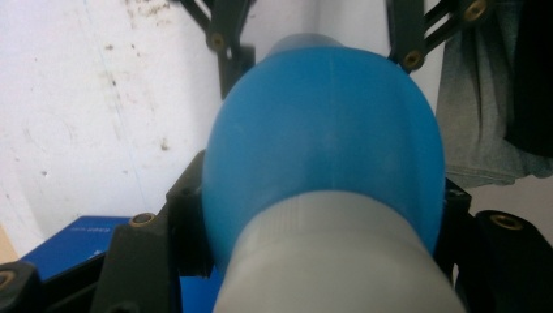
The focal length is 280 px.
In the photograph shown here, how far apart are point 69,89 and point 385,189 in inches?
12.52

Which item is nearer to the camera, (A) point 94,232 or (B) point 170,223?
(B) point 170,223

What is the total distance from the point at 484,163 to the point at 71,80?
18.34 inches

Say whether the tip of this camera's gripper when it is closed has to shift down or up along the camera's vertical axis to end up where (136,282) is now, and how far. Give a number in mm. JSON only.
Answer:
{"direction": "down", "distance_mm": 17}

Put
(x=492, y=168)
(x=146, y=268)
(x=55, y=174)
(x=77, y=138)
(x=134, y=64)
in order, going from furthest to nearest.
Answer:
(x=492, y=168)
(x=55, y=174)
(x=77, y=138)
(x=134, y=64)
(x=146, y=268)

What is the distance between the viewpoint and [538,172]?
0.340m

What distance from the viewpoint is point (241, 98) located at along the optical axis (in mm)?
76

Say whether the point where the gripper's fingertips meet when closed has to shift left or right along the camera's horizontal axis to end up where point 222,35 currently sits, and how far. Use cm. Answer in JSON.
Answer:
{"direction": "left", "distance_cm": 2.7}

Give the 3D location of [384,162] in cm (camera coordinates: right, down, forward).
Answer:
(2.6, 0.1, 6.8)

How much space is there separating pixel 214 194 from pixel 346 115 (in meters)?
0.041

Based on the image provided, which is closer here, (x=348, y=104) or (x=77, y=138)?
(x=348, y=104)

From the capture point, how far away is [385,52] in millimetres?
231

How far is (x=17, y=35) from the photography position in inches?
10.29

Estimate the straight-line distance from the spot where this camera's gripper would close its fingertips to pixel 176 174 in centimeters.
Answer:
21.7

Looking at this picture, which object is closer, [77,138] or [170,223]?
[170,223]

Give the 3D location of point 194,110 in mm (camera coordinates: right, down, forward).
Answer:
(-78, -44, 269)

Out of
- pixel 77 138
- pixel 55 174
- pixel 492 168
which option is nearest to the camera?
pixel 77 138

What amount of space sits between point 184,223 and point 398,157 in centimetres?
6.0

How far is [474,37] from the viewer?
1.141 feet

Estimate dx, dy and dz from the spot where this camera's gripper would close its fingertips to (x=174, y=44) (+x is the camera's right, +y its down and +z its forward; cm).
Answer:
(-10.0, -10.6, 13.5)

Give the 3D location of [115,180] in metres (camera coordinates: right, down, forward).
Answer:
(-0.178, 0.026, 0.310)

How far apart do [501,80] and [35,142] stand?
0.523 meters

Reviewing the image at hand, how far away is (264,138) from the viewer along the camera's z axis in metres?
0.072

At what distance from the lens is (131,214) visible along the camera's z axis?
1.067ft

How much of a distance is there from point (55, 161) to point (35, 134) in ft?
0.107

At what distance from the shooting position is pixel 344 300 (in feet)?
0.143

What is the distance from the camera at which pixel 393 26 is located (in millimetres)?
83
